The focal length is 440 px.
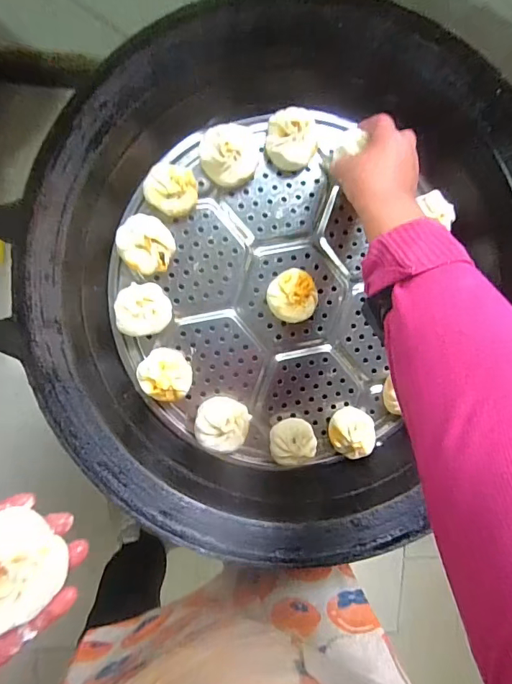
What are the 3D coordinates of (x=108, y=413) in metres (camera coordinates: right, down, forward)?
(-0.161, 0.078, 0.484)

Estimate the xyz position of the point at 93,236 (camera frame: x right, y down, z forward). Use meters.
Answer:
(-0.179, -0.116, 0.485)

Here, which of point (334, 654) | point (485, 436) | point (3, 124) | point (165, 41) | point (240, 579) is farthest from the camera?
point (3, 124)

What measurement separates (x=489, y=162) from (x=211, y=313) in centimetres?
36.4

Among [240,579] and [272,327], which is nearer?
[272,327]

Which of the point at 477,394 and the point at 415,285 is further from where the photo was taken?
the point at 415,285

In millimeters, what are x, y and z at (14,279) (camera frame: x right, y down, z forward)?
(-235, -61, 430)

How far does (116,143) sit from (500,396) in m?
0.42

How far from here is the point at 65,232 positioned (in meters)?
0.45

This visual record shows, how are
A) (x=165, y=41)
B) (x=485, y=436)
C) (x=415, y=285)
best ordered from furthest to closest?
(x=165, y=41), (x=415, y=285), (x=485, y=436)

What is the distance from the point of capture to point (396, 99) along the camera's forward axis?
50.0 centimetres

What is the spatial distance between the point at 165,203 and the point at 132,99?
106 mm

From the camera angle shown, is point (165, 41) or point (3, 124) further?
point (3, 124)

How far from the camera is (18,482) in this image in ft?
3.84

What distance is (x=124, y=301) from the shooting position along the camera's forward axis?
50.7 centimetres

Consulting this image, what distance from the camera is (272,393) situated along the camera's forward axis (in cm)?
56.8

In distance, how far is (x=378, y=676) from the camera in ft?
1.42

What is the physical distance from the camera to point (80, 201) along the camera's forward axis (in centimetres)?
45.3

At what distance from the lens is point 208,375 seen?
559 millimetres

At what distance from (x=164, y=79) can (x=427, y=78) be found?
28.0 cm

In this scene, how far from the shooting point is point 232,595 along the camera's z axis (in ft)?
1.99

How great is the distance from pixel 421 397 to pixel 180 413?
32.9 centimetres

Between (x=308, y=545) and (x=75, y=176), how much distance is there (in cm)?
47.1
